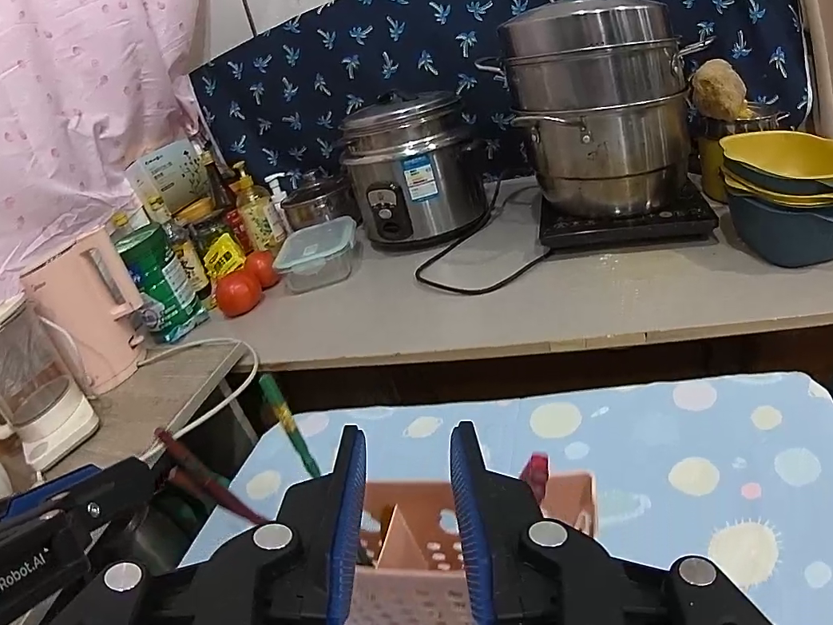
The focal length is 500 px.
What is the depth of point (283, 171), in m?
1.262
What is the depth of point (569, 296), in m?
0.633
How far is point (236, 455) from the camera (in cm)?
82.5
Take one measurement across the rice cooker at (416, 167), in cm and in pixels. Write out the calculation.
Real span ≈ 24.2 cm
Edge pixels: (353, 190), (479, 145)
Span in pixels = √((479 - 353)² + (190 - 145)²) = 134 px
